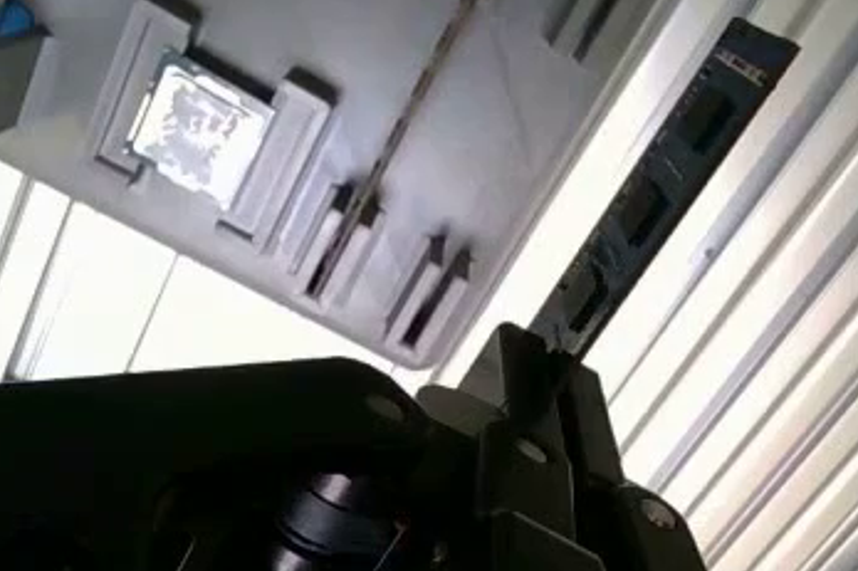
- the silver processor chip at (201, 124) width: 0.037 m.
